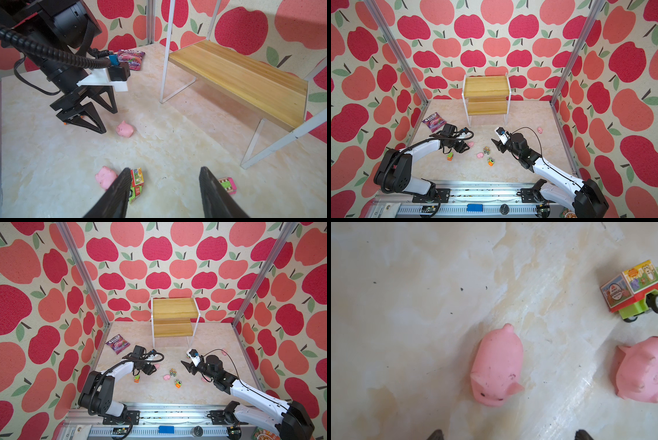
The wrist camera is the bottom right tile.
In the depth comparison of the pink pig located at x=496, y=365 and the green box truck located at x=643, y=290, the closer one is the pink pig.
To grasp the pink pig located at x=496, y=365, the gripper must open about 3.1 cm.
